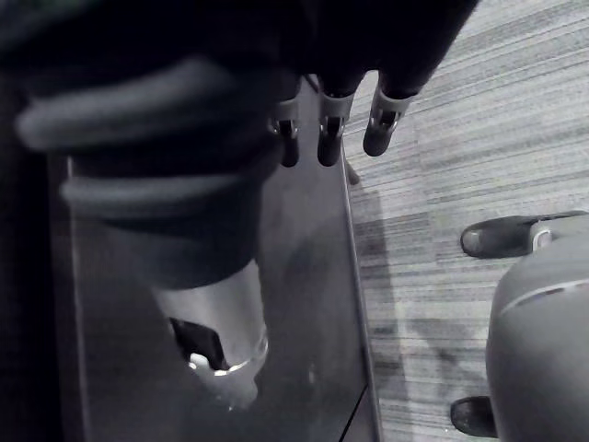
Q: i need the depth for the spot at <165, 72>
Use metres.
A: 0.040 m
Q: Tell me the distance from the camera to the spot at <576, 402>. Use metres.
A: 0.120 m
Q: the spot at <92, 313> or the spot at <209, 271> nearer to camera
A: The spot at <209, 271>
